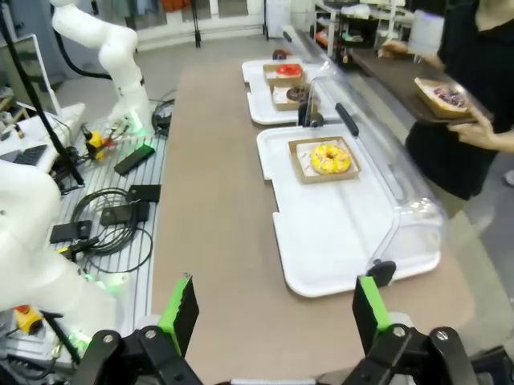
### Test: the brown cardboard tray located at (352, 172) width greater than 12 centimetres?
Yes.

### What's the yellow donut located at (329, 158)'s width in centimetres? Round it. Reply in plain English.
9 centimetres

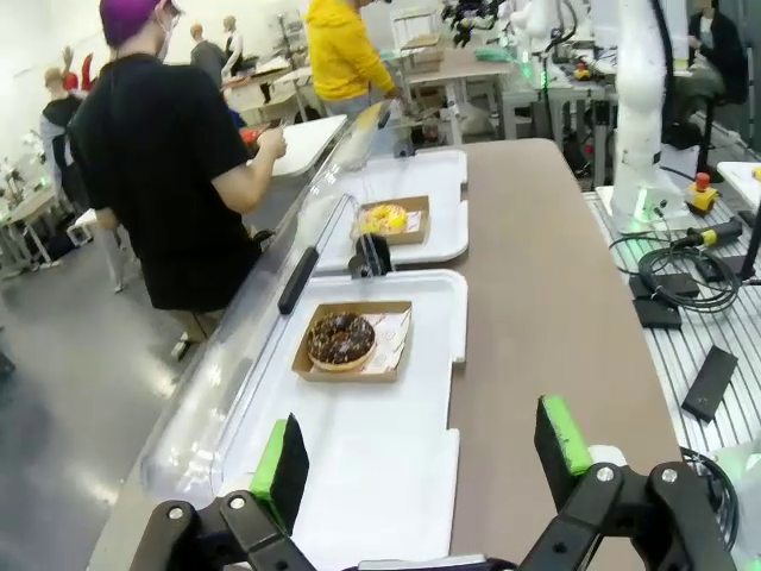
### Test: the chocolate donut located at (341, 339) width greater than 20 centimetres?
No.

